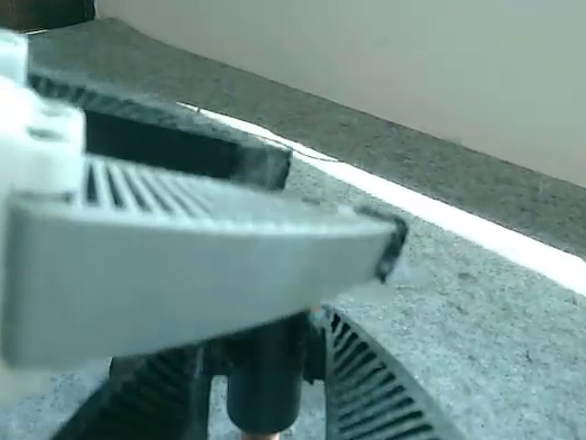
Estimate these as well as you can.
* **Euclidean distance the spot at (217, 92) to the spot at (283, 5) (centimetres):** 11.2
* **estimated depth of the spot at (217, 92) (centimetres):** 51.8
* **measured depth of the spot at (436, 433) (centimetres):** 8.1
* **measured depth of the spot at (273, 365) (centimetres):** 11.2
